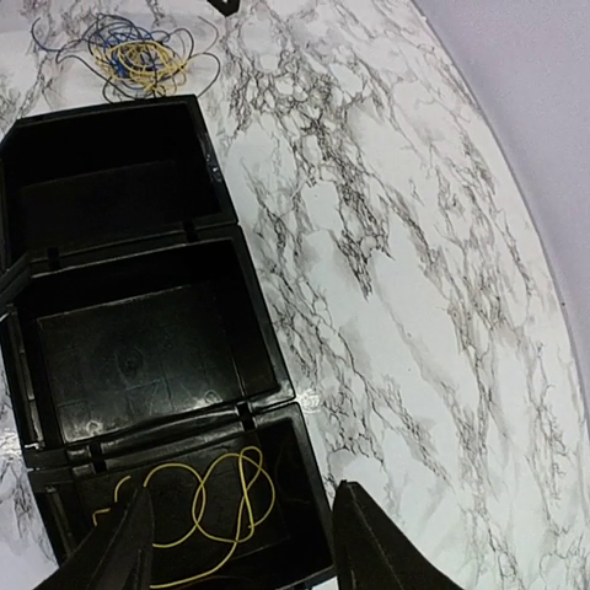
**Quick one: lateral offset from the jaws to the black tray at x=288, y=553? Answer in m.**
right: 0.033 metres

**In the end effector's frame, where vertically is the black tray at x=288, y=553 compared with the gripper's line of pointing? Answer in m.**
down: 0.196 metres

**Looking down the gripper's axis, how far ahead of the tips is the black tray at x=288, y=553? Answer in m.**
about 0.092 metres

